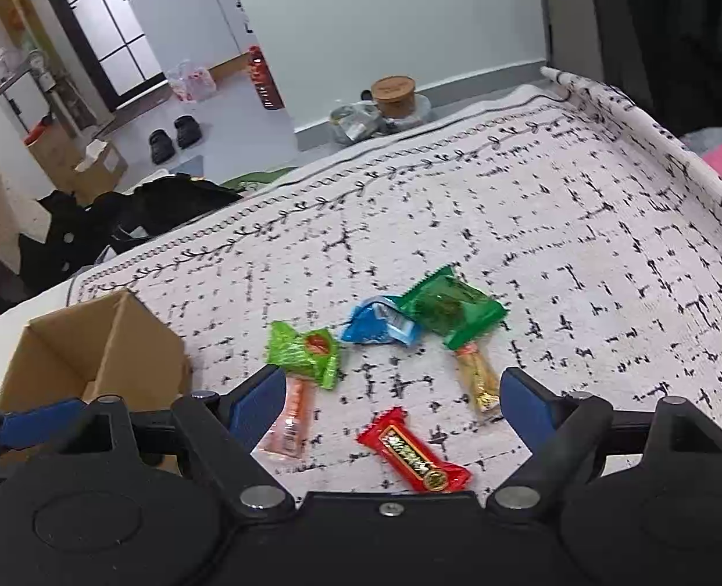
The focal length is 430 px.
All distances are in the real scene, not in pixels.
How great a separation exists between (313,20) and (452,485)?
1304 millimetres

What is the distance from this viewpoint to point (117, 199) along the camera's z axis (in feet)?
4.623

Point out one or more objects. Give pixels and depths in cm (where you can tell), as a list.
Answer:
- light green packet [303, 353]: 29.4 cm
- tan bar [477, 373]: 25.5 cm
- pink stick [289, 417]
- red bar [413, 452]: 23.4 cm

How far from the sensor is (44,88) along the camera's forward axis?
2.071 m

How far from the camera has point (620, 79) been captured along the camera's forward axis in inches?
11.95

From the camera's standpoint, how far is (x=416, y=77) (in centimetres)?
128.5

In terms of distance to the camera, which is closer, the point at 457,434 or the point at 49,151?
the point at 457,434

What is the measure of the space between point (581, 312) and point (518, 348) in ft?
0.157

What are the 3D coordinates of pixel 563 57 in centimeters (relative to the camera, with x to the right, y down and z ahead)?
(64.5, -75.9, 113.9)

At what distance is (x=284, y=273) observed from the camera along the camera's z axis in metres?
0.384

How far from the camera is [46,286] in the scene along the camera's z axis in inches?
46.75

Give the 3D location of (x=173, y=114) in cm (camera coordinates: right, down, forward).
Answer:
(-106.2, -97.4, 210.9)

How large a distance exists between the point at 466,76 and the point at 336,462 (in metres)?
1.355

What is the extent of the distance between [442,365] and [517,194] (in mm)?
163

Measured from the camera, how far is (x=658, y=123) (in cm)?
28.0

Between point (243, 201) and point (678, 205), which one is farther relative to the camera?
point (243, 201)

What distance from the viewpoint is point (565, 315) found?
0.260 metres

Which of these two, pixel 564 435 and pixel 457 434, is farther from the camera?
pixel 457 434
